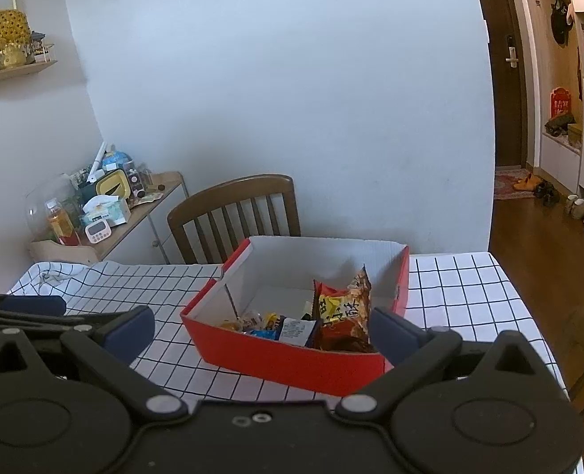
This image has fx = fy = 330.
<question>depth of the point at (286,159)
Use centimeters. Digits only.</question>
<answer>122.5</answer>
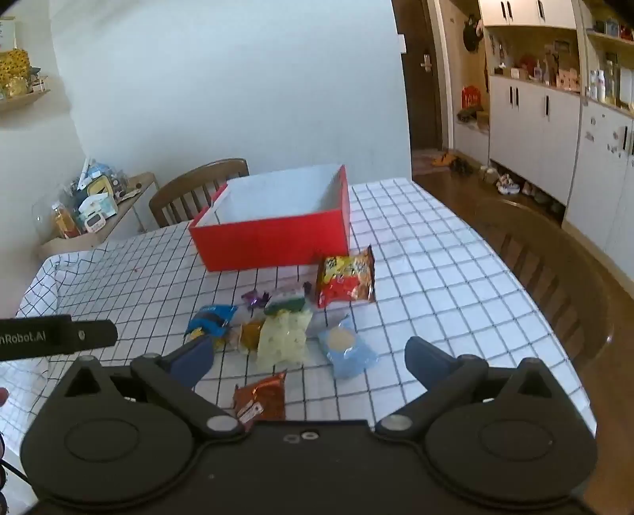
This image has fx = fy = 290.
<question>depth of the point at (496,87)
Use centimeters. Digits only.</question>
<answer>170.8</answer>
